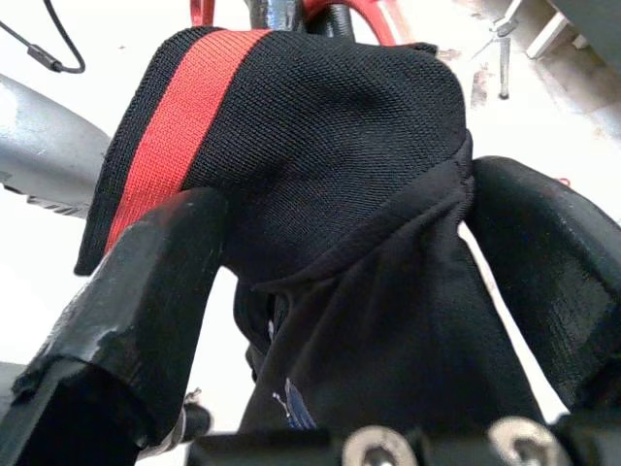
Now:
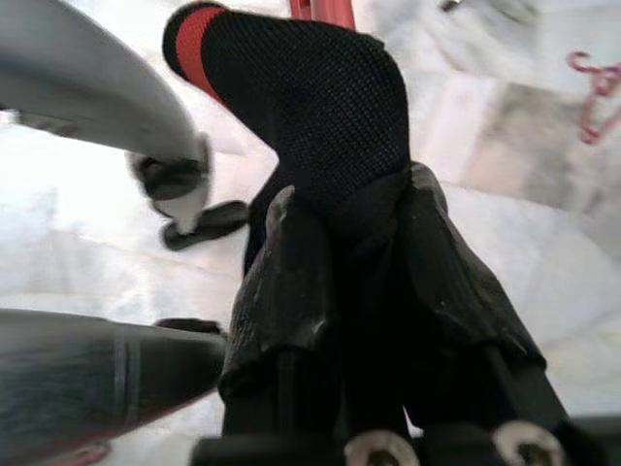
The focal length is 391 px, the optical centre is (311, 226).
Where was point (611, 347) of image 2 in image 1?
hidden
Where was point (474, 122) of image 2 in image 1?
hidden
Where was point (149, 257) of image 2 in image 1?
hidden
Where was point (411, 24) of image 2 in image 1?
hidden
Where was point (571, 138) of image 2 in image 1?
hidden
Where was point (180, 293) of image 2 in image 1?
hidden
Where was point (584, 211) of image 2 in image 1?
hidden
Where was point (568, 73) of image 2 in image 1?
hidden
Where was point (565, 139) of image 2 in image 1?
hidden
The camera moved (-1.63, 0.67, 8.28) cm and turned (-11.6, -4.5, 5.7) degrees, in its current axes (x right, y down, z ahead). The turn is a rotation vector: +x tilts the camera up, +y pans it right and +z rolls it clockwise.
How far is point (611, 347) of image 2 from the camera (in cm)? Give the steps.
Match in image 1: hidden, so can't triangulate
Estimated depth ≈ 79.7 cm
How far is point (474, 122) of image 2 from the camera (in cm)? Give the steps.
Match in image 1: hidden, so can't triangulate
Estimated depth ≈ 89.0 cm
